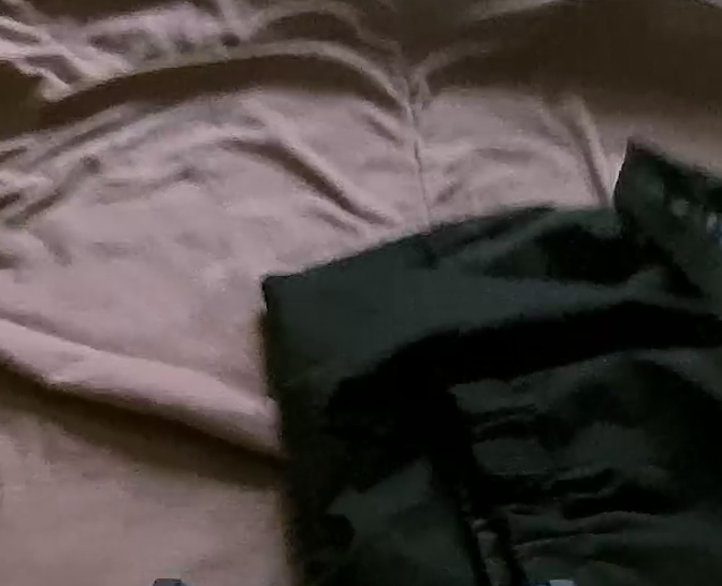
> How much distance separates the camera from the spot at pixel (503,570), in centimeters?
18 cm
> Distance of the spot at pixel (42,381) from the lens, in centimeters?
25 cm
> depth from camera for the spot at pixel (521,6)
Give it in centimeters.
48 cm
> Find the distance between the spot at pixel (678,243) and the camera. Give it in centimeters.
31 cm
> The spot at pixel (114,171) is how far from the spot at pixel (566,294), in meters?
0.27 m
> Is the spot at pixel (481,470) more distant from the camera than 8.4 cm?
Yep
